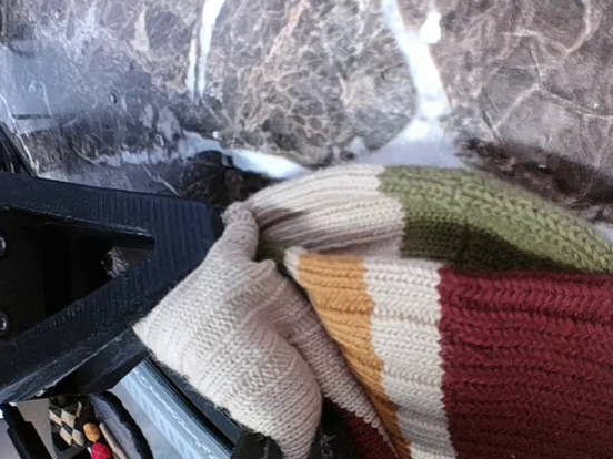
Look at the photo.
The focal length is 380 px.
What depth does the camera see the sock at pixel (481, 323) at? Measure in centimeters. Round it. Format: JSON

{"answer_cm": 5}

Of point (142, 177) and point (207, 235), which one is farther from the camera? Format: JSON

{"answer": "point (142, 177)"}

whether point (111, 376) is farther from the viewer than point (314, 312)
Format: JSON

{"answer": true}

